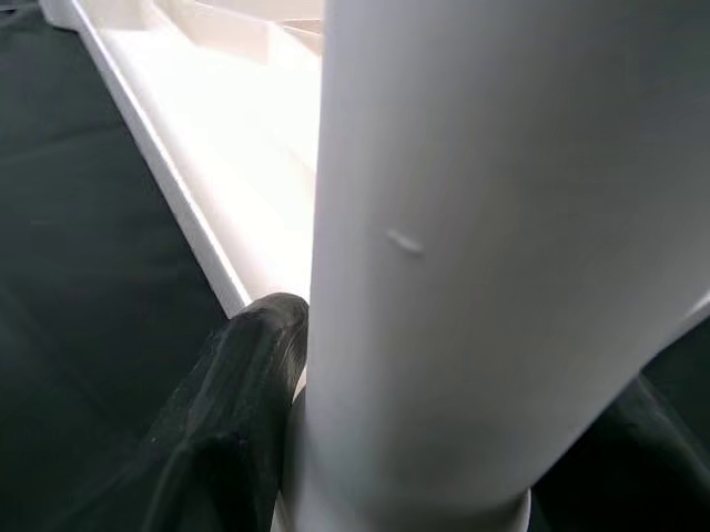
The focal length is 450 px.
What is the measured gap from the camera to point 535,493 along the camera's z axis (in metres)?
0.064

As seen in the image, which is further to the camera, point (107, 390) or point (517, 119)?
point (107, 390)

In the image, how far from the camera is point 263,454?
0.061 m

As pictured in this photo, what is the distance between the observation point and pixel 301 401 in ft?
0.234

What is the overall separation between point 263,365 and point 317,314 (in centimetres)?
1.1

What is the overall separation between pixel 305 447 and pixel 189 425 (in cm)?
1.9

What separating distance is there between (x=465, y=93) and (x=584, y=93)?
11 millimetres

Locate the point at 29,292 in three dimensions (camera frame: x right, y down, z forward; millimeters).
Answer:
(-130, 12, 177)

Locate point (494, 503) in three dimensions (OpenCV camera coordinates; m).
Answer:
(0.019, 0.033, 0.061)

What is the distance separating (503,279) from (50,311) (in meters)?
0.181

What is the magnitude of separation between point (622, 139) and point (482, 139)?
1.4cm

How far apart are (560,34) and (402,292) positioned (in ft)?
0.106

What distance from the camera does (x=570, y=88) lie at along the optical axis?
0.043 metres

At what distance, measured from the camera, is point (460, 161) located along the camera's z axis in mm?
48

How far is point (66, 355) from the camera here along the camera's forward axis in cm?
15.9

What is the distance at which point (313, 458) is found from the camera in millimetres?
66

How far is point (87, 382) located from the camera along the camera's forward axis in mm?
152

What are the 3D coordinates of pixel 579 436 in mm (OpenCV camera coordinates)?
(30, 24, 60)

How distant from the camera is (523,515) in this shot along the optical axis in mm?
66

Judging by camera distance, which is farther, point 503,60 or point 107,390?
point 107,390
